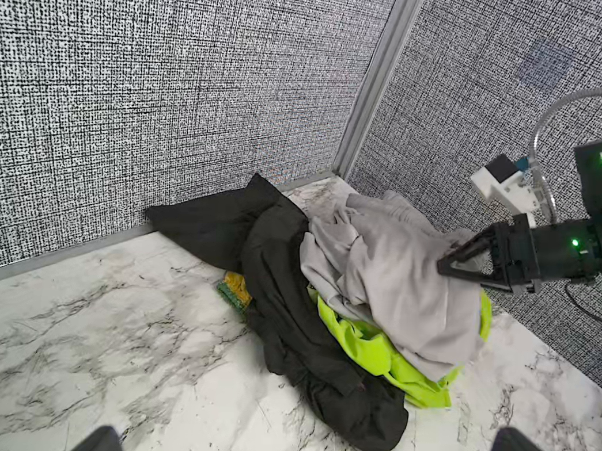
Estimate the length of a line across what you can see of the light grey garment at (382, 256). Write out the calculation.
Actual size ≈ 21.1 cm
Edge pixels: (331, 220), (479, 325)
Size in the image = sqrt((479 - 331)^2 + (325 - 220)^2) = 181 px
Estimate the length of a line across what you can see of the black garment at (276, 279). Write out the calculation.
Actual size ≈ 43.1 cm
Edge pixels: (208, 195), (401, 434)
Size in the image = sqrt((401 - 208)^2 + (434 - 195)^2) = 307 px
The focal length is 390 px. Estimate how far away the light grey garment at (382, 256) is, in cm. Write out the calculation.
Depth = focal length * actual size / size in the image = 390 * 21.1 / 181 = 45.5 cm
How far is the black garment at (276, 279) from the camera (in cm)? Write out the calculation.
Depth = focal length * actual size / size in the image = 390 * 43.1 / 307 = 54.8 cm
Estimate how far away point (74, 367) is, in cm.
38.7
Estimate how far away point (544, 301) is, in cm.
72.7
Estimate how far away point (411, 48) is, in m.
0.76
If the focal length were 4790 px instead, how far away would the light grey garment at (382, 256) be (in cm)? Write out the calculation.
Depth = focal length * actual size / size in the image = 4790 * 21.1 / 181 = 558.4 cm
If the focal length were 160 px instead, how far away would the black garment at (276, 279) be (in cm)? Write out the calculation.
Depth = focal length * actual size / size in the image = 160 * 43.1 / 307 = 22.5 cm
